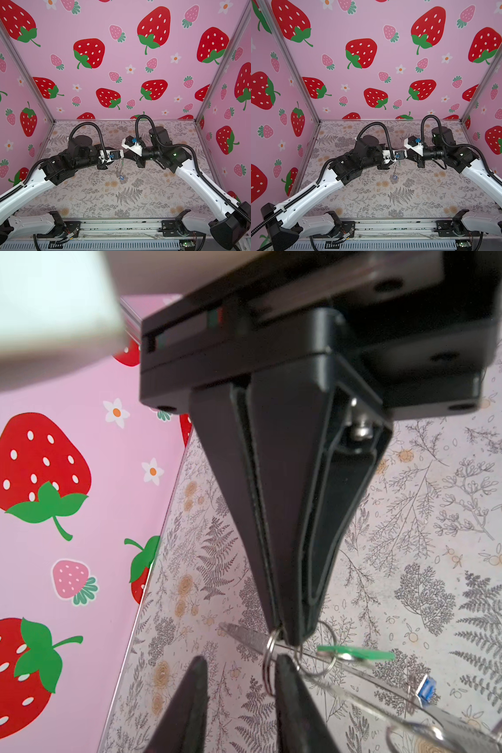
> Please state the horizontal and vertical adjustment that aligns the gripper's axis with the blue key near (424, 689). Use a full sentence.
For a straight-on approach to the blue key near (424, 689), shift the end effector 192 millimetres to the right and 215 millimetres down.
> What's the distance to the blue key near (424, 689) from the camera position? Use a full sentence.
Seen from the camera, the blue key near (424, 689) lies at a depth of 310 millimetres.
